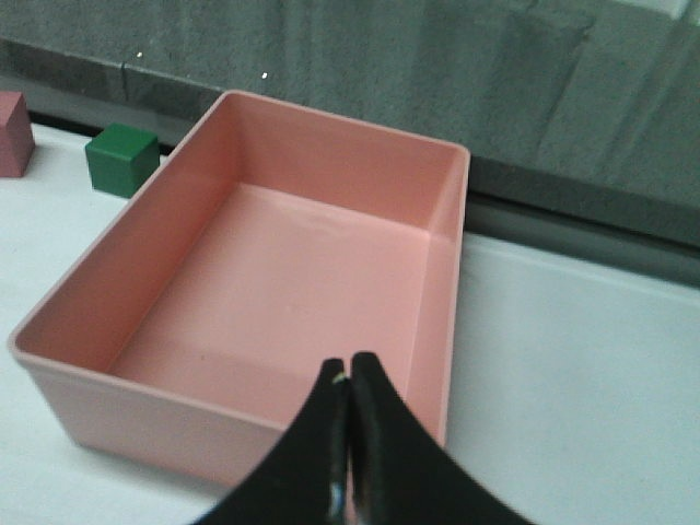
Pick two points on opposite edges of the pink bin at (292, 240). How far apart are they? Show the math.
Actual size ≈ 23.7 cm
Edge pixels: (86, 250), (452, 342)
Apparent size = √((452 − 86)² + (342 − 250)²) = 377 px
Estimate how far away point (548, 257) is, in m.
0.557
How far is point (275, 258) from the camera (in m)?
0.491
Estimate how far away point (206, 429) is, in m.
0.291
